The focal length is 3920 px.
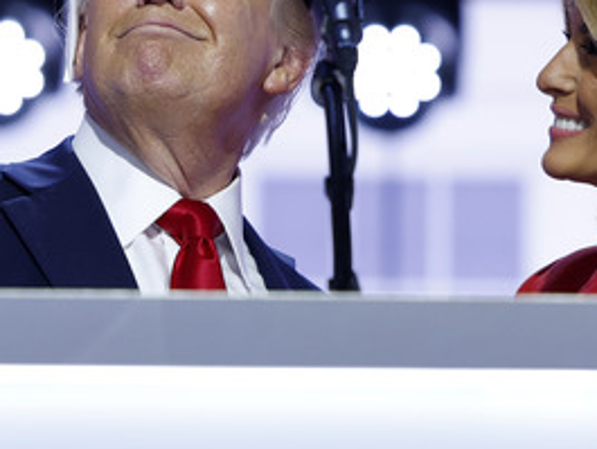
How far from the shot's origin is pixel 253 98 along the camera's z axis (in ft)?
14.0

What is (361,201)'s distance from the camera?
27.9 feet

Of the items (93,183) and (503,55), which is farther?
(503,55)

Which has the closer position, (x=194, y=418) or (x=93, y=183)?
(x=194, y=418)

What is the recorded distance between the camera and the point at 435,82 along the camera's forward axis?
754 cm

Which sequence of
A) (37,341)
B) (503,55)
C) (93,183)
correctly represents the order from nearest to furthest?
(37,341) < (93,183) < (503,55)

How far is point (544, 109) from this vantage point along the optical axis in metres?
8.47

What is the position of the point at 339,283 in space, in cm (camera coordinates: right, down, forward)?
(3, 4, 283)

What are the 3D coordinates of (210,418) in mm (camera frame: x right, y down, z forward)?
(-39, 86, 1740)

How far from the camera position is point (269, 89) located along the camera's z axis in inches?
172

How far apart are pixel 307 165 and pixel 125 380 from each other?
6.79m

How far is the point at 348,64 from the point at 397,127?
15.0ft

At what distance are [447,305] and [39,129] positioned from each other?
675 centimetres

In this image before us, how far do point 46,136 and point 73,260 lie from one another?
494 cm

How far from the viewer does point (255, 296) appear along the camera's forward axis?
162cm

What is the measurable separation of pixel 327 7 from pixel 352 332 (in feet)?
5.10

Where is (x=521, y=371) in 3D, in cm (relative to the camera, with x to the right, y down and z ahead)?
(10, 6, 171)

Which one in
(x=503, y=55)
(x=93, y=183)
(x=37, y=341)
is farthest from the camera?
(x=503, y=55)

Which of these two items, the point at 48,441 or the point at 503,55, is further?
the point at 503,55

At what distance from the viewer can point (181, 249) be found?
12.8ft

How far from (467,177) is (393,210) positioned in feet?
0.62

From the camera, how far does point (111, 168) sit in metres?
3.99

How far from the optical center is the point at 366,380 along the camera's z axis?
1.75 meters
